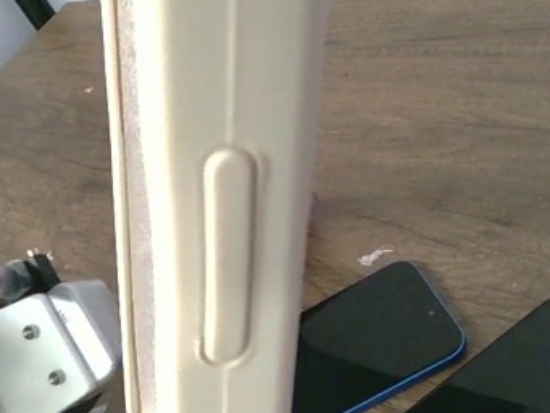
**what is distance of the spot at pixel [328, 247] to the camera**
Roughly 397 mm from the viewpoint.

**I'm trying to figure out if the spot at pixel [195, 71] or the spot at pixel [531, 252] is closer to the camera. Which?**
It looks like the spot at pixel [195, 71] is nearer.

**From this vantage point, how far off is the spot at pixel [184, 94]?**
43 mm.

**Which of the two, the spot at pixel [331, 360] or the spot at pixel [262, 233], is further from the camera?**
the spot at pixel [331, 360]

